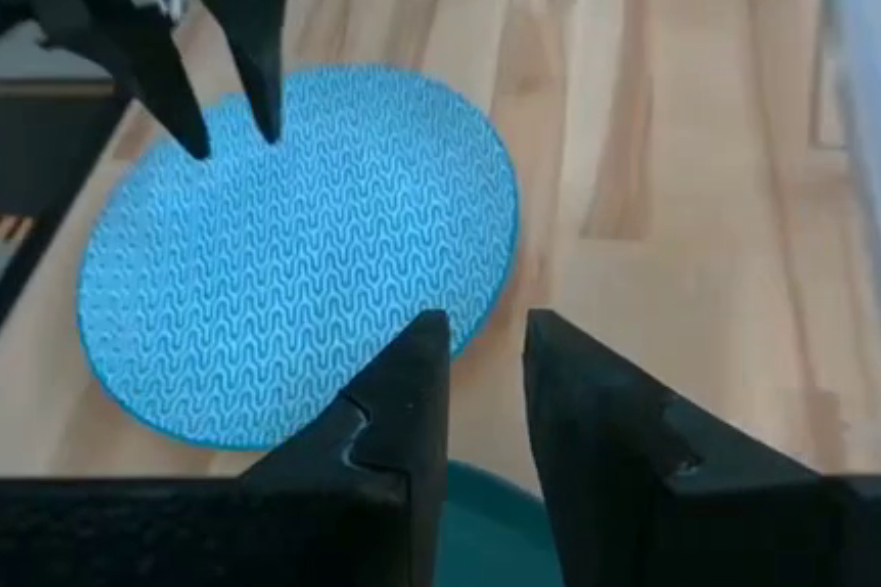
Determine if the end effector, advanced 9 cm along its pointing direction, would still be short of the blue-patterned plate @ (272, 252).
yes
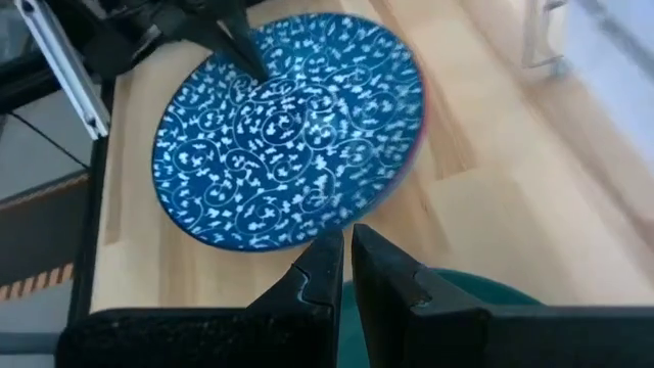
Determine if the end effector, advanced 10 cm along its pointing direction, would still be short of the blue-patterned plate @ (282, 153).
yes
